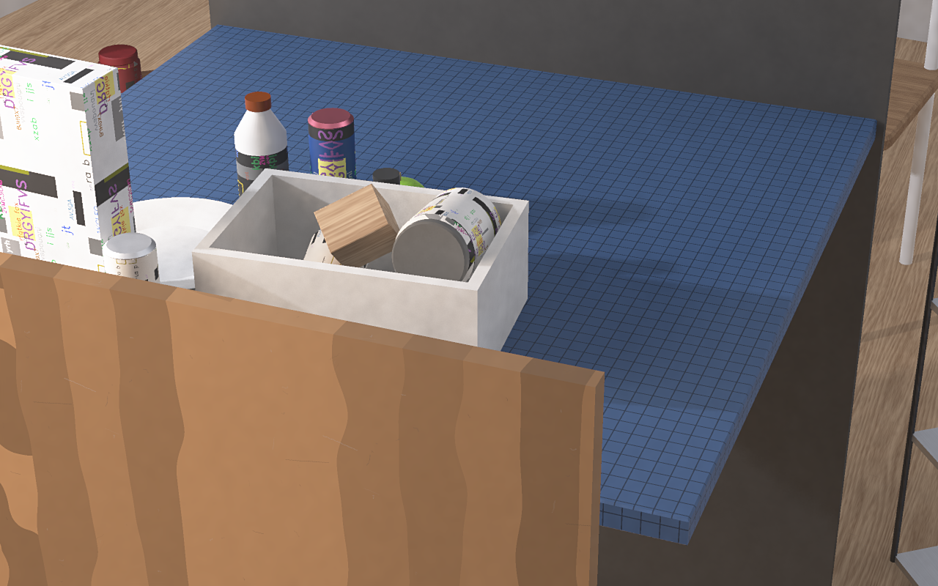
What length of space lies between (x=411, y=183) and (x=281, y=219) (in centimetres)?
17.2

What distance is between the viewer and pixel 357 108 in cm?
241.2

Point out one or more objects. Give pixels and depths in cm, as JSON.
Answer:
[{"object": "block", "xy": [358, 227], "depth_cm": 181.3}]

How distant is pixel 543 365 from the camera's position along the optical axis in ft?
3.910

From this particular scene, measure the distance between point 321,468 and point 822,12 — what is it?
1.279 meters

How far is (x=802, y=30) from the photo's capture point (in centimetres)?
235.0

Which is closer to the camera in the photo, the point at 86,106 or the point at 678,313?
the point at 86,106

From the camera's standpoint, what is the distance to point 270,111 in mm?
2078

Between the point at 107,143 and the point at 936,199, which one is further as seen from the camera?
the point at 936,199

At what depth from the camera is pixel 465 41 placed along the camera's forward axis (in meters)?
2.542

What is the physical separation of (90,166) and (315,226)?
0.955ft

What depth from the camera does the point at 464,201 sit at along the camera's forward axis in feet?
6.088

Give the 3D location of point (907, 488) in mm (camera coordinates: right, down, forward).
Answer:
(787, 350, 3218)

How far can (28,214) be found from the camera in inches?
72.90

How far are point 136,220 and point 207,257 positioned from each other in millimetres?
331

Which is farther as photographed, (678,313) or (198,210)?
(198,210)

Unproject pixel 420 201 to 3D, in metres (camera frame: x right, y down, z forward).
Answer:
(-0.052, -0.099, 1.928)

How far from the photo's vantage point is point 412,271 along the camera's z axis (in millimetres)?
1798
